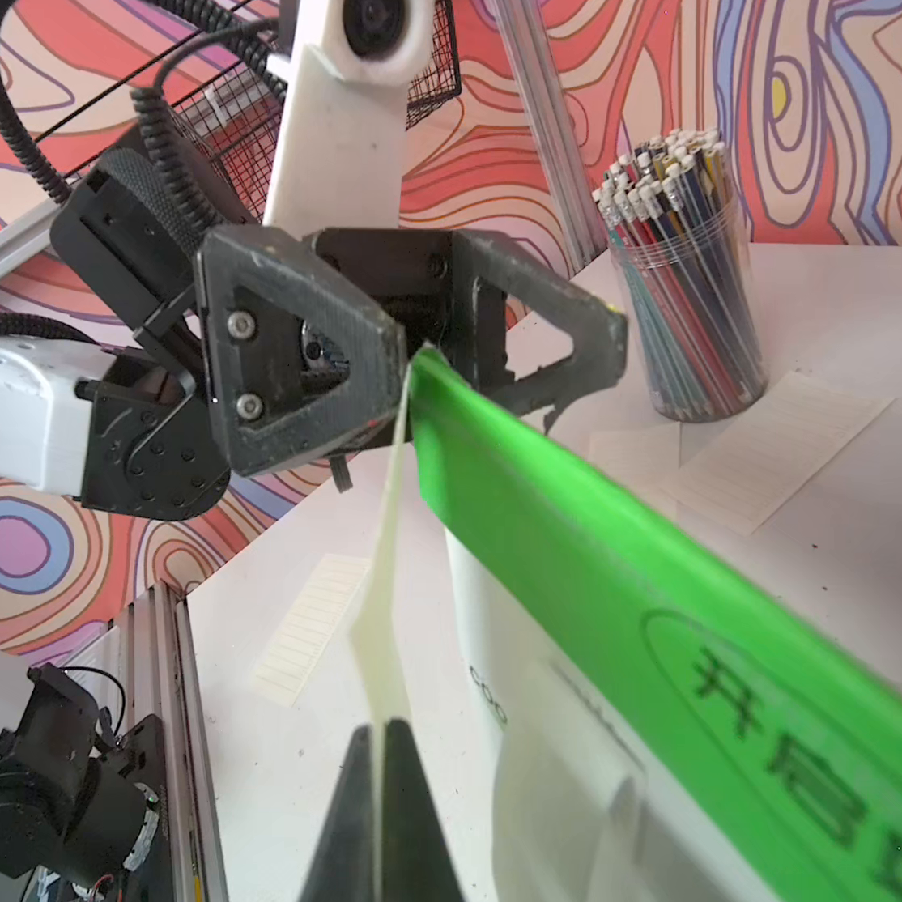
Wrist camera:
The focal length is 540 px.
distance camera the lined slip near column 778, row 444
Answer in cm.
It's 38.7 centimeters away.
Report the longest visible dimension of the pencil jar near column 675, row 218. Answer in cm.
My estimate is 19.1 centimeters.
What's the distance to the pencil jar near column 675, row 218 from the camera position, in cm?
About 35.5 centimeters.
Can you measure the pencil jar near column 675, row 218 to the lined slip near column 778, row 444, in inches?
Straight line: 6.6 inches.
